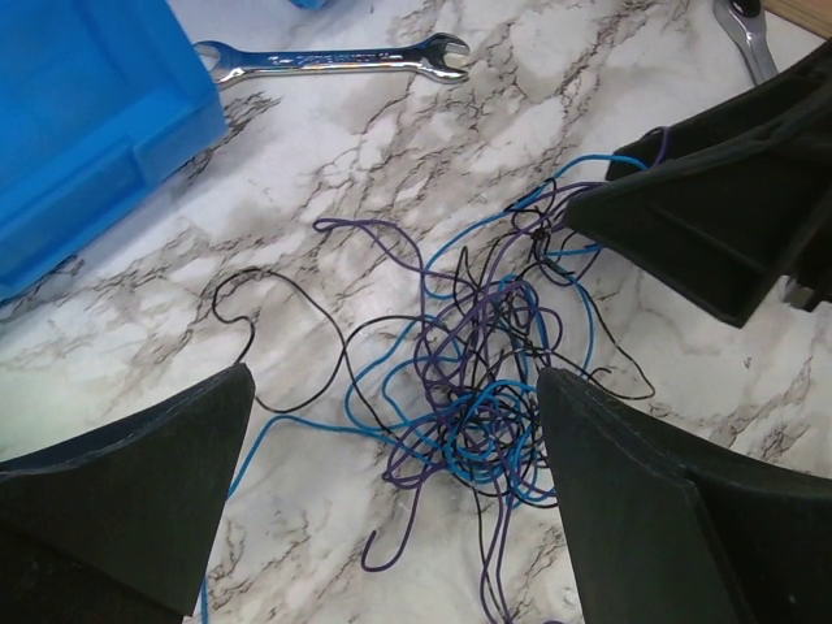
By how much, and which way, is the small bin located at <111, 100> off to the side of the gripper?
Left 14.0 cm
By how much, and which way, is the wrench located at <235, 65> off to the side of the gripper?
Left 8.7 cm
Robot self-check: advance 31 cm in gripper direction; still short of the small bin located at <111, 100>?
No
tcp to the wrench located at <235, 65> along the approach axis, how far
18.2 cm
